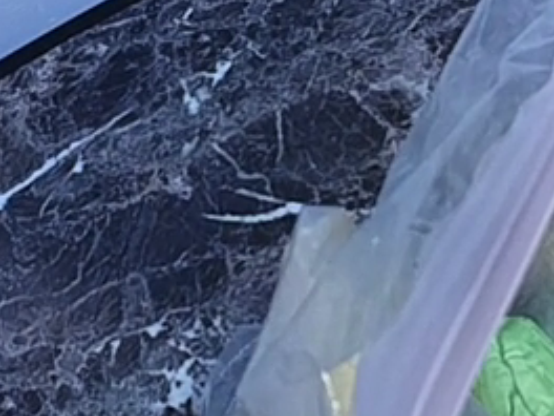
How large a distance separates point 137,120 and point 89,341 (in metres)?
0.14

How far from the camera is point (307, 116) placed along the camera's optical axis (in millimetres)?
418

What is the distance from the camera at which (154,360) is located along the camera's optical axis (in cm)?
35.8

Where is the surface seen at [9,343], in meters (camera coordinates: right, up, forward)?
(-0.144, -0.073, 0.367)

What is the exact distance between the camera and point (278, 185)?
39.8 cm

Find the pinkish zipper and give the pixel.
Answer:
[489,265]

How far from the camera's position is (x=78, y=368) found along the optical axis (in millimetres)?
358

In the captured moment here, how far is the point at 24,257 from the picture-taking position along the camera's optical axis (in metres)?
0.39

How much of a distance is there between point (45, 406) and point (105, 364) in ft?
0.13

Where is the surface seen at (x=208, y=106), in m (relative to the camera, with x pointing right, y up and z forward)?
(-0.041, 0.060, 0.426)

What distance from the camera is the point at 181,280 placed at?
0.38 metres

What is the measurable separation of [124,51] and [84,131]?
0.06 metres

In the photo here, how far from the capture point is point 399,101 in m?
0.42

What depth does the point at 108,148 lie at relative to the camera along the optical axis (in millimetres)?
419
